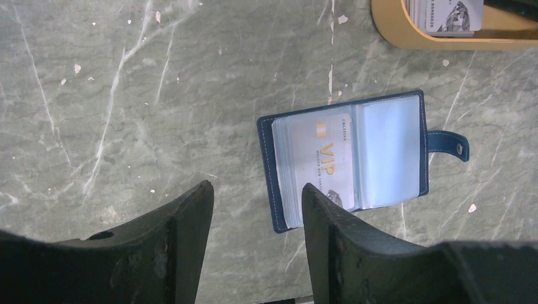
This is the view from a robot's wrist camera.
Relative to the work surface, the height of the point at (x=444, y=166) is 0.0 centimeters.
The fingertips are 8.1 centimeters off the work surface.
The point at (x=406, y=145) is 1.5 centimeters above the work surface.
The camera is 22.3 centimeters above the work surface.
